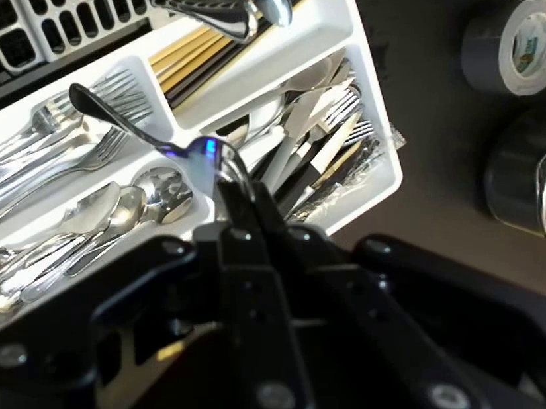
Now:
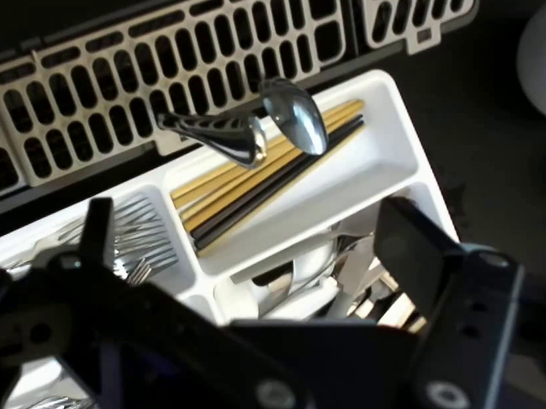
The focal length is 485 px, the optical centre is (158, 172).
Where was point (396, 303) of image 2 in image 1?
[328, 143]
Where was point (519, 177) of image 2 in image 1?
[432, 34]
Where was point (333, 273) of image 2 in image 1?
[281, 122]
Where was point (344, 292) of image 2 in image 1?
[289, 137]
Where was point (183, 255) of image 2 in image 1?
[162, 114]
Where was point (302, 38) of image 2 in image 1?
out of view
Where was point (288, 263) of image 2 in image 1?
[245, 116]
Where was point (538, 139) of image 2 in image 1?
[450, 0]
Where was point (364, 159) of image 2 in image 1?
[309, 23]
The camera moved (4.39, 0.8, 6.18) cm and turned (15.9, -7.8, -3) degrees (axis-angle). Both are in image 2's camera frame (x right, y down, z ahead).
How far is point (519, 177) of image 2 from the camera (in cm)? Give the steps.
Same point in image 1: (432, 34)
Lens distortion: small
Corrected for the turn = (432, 34) rotated by (-15.9, 7.8, 3) degrees = (518, 183)
Disparity in y = 183 - 177 = 6 px, too small to triangulate
Depth ~ 49.9 cm
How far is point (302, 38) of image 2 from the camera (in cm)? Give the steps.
Same point in image 1: out of view, so can't triangulate
Depth ~ 29.4 cm
